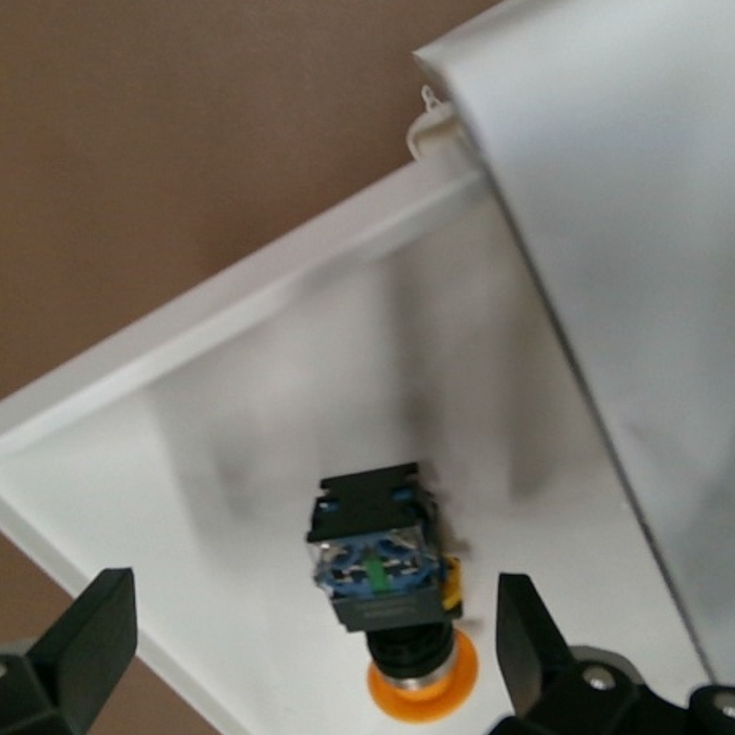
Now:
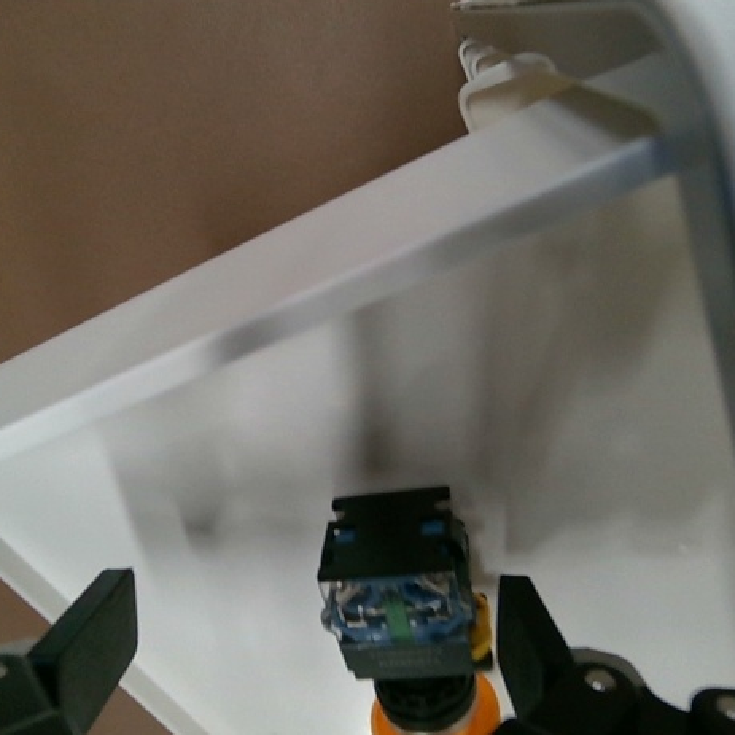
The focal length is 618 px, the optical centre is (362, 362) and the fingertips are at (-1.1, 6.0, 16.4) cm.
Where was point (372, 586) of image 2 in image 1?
[352, 545]
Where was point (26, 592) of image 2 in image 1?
[62, 578]
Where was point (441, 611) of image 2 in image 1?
[412, 564]
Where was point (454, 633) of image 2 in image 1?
[425, 583]
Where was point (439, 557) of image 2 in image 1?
[407, 516]
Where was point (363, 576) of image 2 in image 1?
[343, 536]
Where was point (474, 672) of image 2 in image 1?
[449, 621]
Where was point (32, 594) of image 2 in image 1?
[68, 581]
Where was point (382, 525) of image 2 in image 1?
[361, 496]
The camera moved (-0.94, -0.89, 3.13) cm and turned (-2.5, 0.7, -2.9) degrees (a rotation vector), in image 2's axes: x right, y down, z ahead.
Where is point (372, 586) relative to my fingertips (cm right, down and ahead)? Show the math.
Same point in image 1: (352, 545)
Lens distortion: small
Without the rotation = (352, 545) rotated by (2.5, -0.7, 2.9) degrees = (336, 515)
Parallax in y = 515 - 586 = -71 px
Pixels from centre = 515 - 362 = 153 px
Depth = (focal length * move down - pixels from centre * move ahead) / parallax = (618 * (-0.89) - 153 * 3.13) / (-71) = (-550.02 - 478.89) / (-71) = -1028.91 / (-71) = 14.5 cm
Right of the camera = (x - centre x) * depth / focal length = (372 - 362) * 14.5 / 618 = 0.2 cm
Down from the camera = (y - centre y) * depth / focal length = (586 - 362) * 14.5 / 618 = 5.3 cm
Offset = (right, down, depth) - fingertips = (0.2, 5.3, 14.5) - (-1.1, 6.0, 16.4) = (1.3, -0.7, -1.9) cm
Would the fingertips close on that exact spot? yes
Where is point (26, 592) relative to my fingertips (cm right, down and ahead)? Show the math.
Same point in image 1: (62, 578)
Lens distortion: small
Without the rotation = (62, 578) rotated by (2.5, -0.7, 2.9) degrees = (47, 534)
Parallax in y = 534 - 592 = -58 px
Pixels from centre = 534 - 362 = 172 px
Depth = (focal length * move down - pixels from centre * move ahead) / parallax = (618 * (-0.89) - 172 * 3.13) / (-58) = (-550.02 - 538.36) / (-58) = -1088.38 / (-58) = 18.8 cm
Right of the camera = (x - centre x) * depth / focal length = (26 - 362) * 18.8 / 618 = -10.2 cm
Down from the camera = (y - centre y) * depth / focal length = (592 - 362) * 18.8 / 618 = 7.0 cm
Offset = (right, down, depth) - fingertips = (-10.2, 7.0, 18.8) - (-1.1, 6.0, 16.4) = (-9.1, 1.0, 2.4) cm
Would the fingertips close on that exact spot? no
